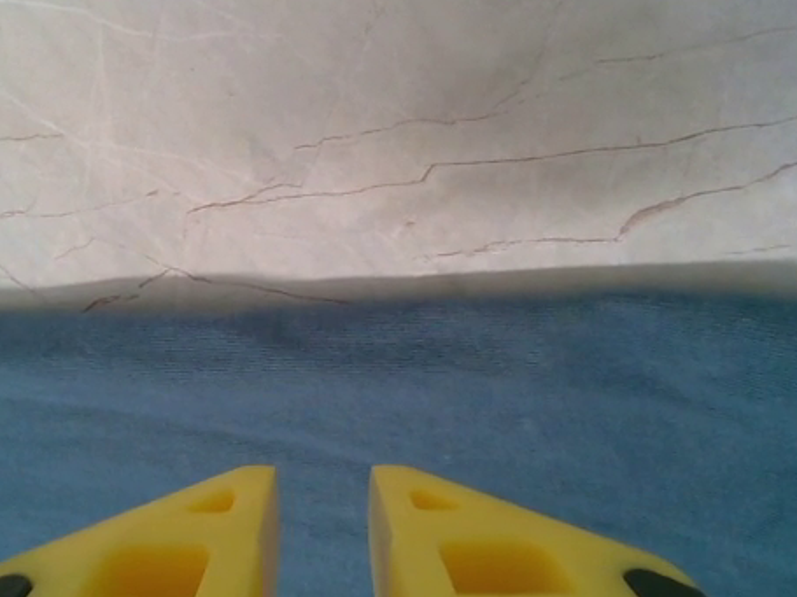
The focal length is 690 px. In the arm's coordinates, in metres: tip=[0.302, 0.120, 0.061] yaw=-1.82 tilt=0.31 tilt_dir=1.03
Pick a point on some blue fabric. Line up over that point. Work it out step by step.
Blue fabric: at (698, 431)
Where the gripper would land: (392, 332)
Error right in the image ≈ 0.057 m
Error up in the image ≈ -0.013 m
Image right, in the arm's axes = (cos(yaw), sin(yaw)) = (cos(-1.82), sin(-1.82)) = (-0.247, -0.969)
Image up, in the arm's axes = (-sin(yaw), cos(yaw)) = (0.969, -0.247)
Move = error right × image right + error up × image up = 0.057 × (-0.247, -0.969) + (-0.013) × (0.969, -0.247) = (-0.027, -0.052) m
Target = tip + move = (0.302, 0.120) + (-0.027, -0.052) = (0.275, 0.068) m
Distance to move = √((-0.027)² + (-0.052)²) = 0.059 m
Lined up already (within 0.02 m)? 0.059 ≥ 0.02, so no
